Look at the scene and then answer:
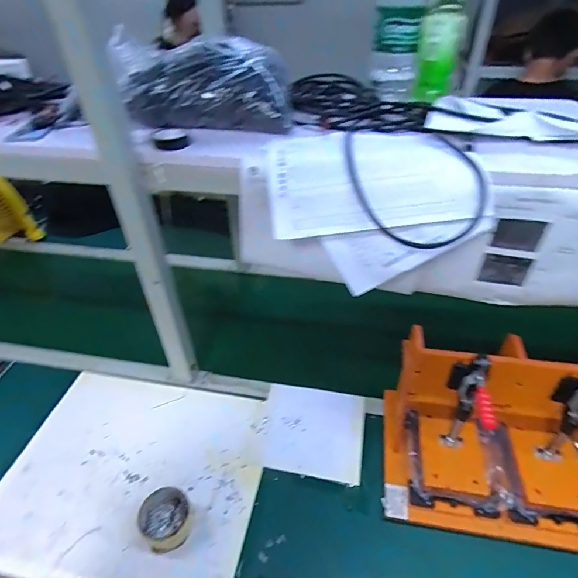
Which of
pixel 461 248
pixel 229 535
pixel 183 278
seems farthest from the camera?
pixel 183 278

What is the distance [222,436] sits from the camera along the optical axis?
0.823 meters

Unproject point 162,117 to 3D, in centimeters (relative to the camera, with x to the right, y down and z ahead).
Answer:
(-21.8, -29.6, 68.9)

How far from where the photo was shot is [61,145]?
26.82 inches

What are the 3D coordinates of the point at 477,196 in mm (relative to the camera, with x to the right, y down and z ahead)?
(248, -122, 527)

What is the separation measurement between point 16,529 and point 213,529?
34.3 cm

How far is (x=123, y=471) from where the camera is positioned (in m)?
0.768

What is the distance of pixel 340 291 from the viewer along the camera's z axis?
109.5cm

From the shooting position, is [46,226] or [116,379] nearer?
[116,379]

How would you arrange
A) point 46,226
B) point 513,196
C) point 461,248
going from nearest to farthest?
point 513,196 < point 461,248 < point 46,226

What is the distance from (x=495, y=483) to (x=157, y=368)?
0.746m

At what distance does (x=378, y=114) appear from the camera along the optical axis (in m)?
0.705

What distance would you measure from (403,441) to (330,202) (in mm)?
489

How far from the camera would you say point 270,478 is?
0.752 meters

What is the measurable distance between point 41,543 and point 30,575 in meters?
0.046

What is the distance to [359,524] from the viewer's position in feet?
2.254

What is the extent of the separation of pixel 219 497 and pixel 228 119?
67.0 cm

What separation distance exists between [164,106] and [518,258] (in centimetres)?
61.7

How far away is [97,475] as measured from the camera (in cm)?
76.2

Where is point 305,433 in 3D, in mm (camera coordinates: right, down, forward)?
(34, 297, 822)

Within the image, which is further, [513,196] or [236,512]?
[236,512]

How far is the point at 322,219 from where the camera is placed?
0.570 meters
